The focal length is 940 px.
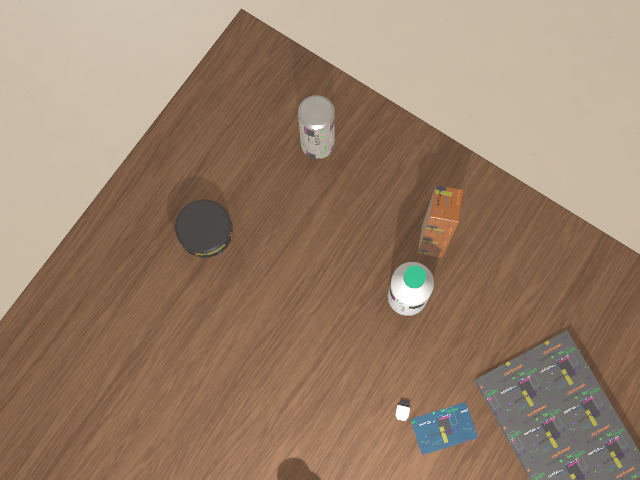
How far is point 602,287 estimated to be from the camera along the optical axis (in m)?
1.423

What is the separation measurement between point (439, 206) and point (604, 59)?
1162 mm

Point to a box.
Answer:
[440, 221]

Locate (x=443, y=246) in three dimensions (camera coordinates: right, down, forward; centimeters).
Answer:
(18.0, 0.9, 137.4)

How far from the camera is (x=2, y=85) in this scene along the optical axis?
222.8cm

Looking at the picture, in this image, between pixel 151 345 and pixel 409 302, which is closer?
pixel 409 302

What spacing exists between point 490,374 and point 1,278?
3.970 ft

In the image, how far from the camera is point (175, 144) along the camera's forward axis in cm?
149.2

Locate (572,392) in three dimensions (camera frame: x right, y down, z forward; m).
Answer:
(0.367, 0.222, 1.371)

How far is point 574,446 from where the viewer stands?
4.434 ft

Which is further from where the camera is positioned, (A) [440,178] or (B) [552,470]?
(A) [440,178]

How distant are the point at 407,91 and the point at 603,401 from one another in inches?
41.11

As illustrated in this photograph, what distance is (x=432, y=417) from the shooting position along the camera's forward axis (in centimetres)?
137.6

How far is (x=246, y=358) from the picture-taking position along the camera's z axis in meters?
1.403

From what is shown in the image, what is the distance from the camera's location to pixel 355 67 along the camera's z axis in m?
2.227

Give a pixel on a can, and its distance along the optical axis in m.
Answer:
(317, 126), 1.354 m

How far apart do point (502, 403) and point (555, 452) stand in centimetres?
10.0

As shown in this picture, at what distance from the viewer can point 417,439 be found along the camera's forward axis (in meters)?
1.369
